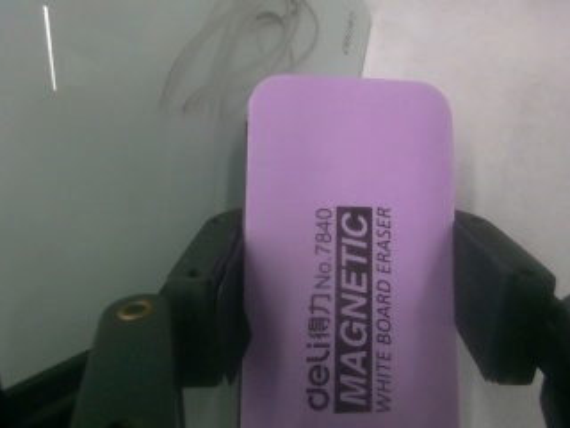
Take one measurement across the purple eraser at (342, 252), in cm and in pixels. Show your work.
True span ~ 4.3 cm
Edge pixels: (246, 252), (451, 252)
Span in the image = 451 - 246 = 205 px
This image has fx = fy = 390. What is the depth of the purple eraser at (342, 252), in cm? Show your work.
Depth = focal length * true span / span in the image = 390 * 4.3 / 205 = 8.2 cm
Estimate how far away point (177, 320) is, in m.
0.065
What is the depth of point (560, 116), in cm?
14.2
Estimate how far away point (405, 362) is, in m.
0.077
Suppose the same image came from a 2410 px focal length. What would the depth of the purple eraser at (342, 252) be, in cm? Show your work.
Depth = focal length * true span / span in the image = 2410 * 4.3 / 205 = 50.6 cm
